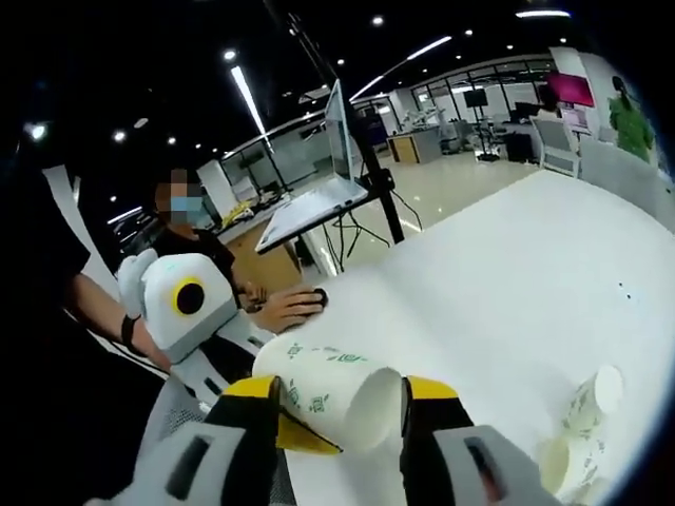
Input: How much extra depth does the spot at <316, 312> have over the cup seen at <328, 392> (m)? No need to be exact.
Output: 0.3
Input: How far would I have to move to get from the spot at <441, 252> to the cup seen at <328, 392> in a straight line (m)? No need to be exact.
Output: 0.4
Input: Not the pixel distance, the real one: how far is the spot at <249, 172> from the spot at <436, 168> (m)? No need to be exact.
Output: 4.5
